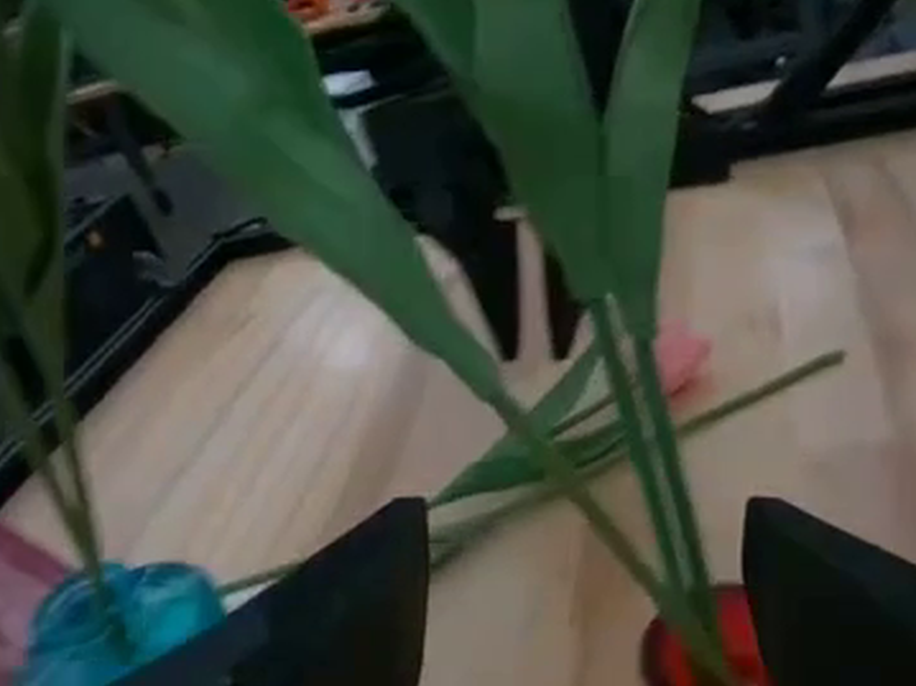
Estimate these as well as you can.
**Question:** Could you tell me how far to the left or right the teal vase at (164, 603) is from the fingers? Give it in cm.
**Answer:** left 12.9

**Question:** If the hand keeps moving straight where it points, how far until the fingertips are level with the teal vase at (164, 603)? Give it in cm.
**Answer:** 13.7

